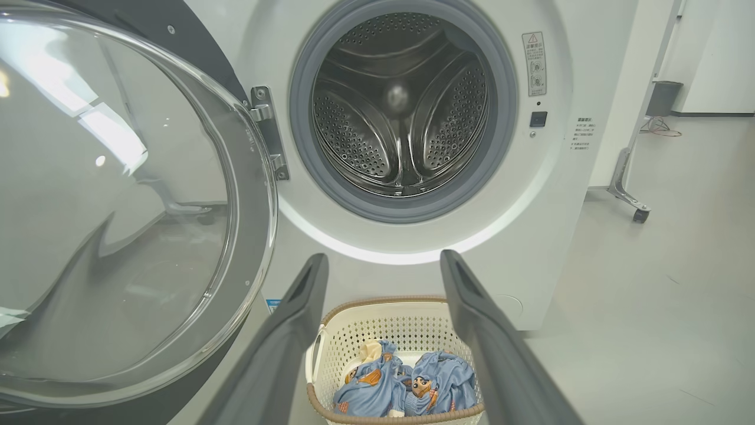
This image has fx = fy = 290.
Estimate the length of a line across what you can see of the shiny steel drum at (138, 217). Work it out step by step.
Physical span ≈ 26.0 cm
Edges: (138, 39), (138, 395)
Apparent span = 395 - 39 = 356 px
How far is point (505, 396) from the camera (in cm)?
6.3
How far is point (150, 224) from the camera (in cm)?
27.7
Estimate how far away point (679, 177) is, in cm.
139.9
